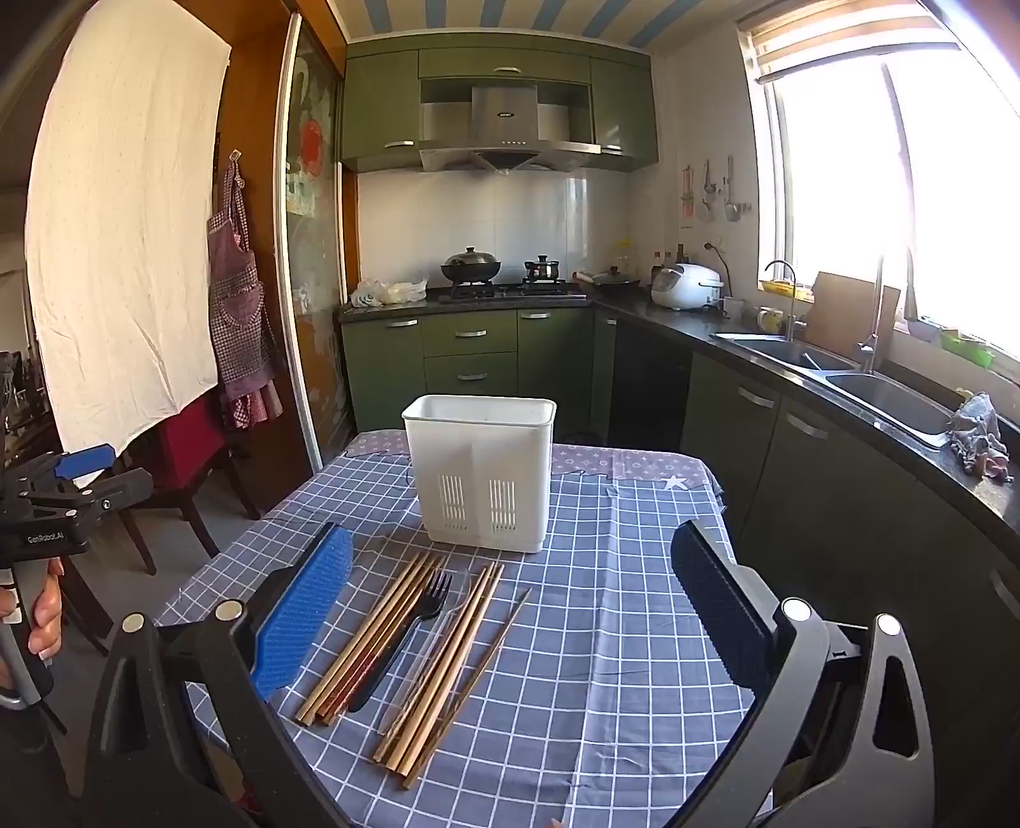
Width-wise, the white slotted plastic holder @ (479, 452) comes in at 13.5 cm.
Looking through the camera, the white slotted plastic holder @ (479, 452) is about 36.1 cm away.
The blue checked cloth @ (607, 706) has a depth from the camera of 23.5 cm.
